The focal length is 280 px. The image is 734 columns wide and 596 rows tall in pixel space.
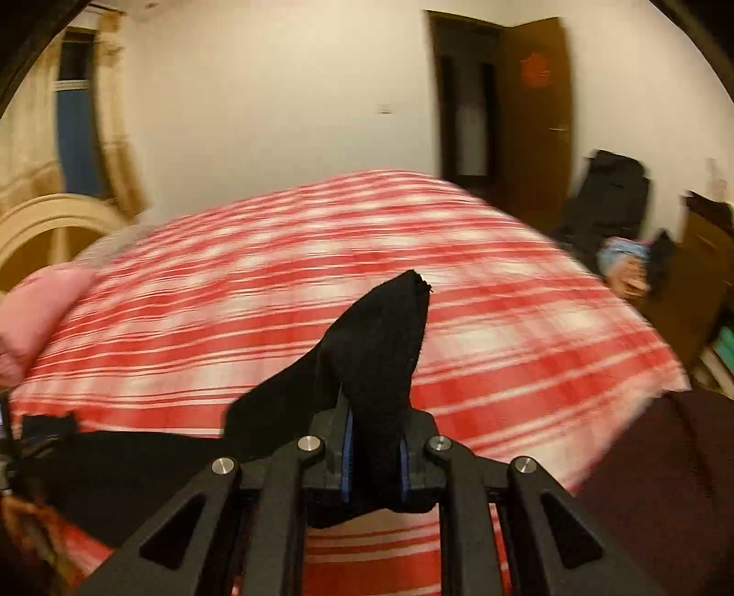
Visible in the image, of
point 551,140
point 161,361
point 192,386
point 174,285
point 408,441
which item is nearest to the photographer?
point 408,441

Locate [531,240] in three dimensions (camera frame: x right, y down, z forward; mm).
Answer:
(397, -184, 599)

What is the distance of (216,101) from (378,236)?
2.08 m

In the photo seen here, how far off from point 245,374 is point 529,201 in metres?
2.75

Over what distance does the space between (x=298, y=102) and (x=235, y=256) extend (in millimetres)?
1847

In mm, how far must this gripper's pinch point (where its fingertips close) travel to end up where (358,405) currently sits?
33

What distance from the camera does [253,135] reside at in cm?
172.1

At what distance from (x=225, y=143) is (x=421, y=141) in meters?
1.64

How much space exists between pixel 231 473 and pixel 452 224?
2.394 feet

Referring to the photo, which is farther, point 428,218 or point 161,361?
point 428,218

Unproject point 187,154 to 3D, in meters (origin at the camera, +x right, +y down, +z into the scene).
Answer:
(-1.431, -1.261, 1.606)

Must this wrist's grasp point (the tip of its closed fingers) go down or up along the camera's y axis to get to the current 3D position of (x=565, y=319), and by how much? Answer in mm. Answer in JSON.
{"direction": "up", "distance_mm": 30}

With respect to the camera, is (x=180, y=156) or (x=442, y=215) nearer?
(x=442, y=215)

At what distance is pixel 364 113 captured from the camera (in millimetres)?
1877

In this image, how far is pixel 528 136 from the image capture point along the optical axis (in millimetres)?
1895

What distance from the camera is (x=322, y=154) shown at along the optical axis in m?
1.96

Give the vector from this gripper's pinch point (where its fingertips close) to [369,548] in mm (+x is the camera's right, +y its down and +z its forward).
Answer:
(-2, 147, 36)

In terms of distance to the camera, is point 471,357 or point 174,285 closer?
point 471,357

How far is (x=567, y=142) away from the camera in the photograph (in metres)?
1.52

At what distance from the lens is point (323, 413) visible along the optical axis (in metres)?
0.09

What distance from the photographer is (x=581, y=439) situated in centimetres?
20.9

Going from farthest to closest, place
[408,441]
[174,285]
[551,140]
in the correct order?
[551,140] → [174,285] → [408,441]

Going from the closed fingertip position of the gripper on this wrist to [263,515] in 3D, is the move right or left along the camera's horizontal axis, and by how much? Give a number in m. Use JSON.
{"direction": "left", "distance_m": 0.025}

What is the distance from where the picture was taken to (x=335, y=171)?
6.745 ft

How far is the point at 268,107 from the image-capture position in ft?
5.38

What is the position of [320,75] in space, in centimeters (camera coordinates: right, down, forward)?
(-38.8, -189.7, 160.5)

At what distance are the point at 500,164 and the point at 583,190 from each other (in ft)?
3.89
